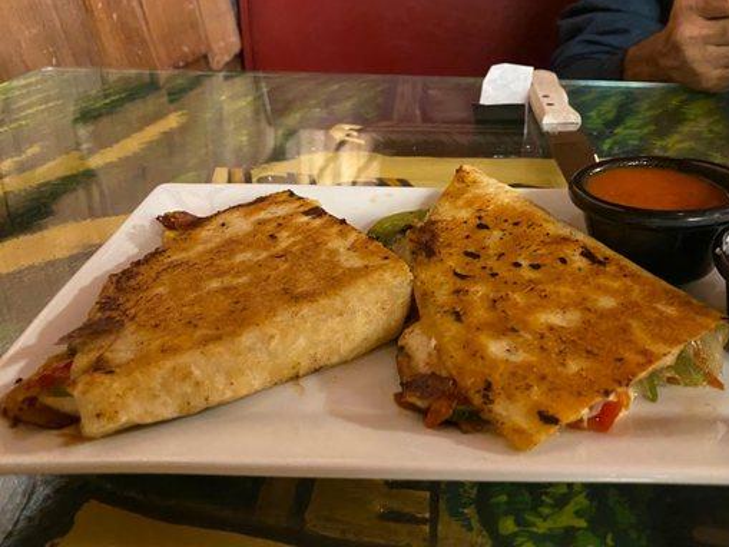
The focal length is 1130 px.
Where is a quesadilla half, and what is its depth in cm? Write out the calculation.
Location: (221, 318)
Opposite edges: (3, 404), (387, 249)
Size in pixels = sqrt((387 - 3)^2 + (404 - 249)^2) = 414 px
True size ≈ 14.8 cm
Distance from the camera = focal length * true size / size in pixels = 1130 * 14.8 / 414 = 40.4 cm
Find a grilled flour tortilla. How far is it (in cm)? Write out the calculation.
Location: (537, 321)
Opposite edges: (414, 287), (718, 373)
Size in pixels = sqrt((718 - 414)^2 + (373 - 287)^2) = 316 px
True size ≈ 11.2 cm
Distance from the camera = focal length * true size / size in pixels = 1130 * 11.2 / 316 = 40.1 cm
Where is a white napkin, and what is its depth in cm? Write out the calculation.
Location: (506, 85)
Opposite edges: (480, 96), (533, 72)
Size in pixels = sqrt((533 - 480)^2 + (96 - 72)^2) = 58 px
True size ≈ 3.5 cm
Distance from the camera = focal length * true size / size in pixels = 1130 * 3.5 / 58 = 68.2 cm
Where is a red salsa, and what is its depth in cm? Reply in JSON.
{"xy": [656, 189], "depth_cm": 47.5}
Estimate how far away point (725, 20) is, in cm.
68.0
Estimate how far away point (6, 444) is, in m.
0.36
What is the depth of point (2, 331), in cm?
42.6
